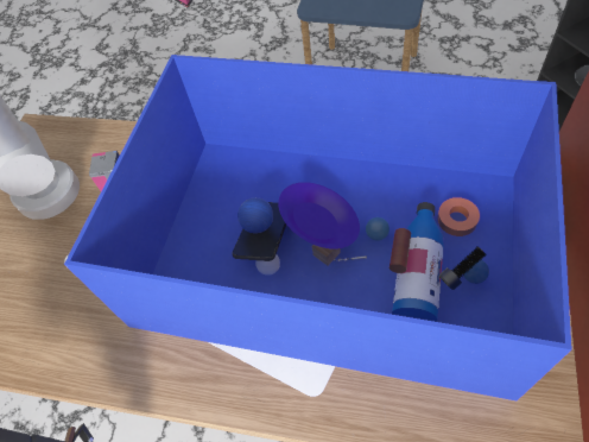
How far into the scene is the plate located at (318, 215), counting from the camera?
about 863 millimeters
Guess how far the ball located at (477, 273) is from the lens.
about 783 millimeters
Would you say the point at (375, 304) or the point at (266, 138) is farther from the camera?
the point at (266, 138)
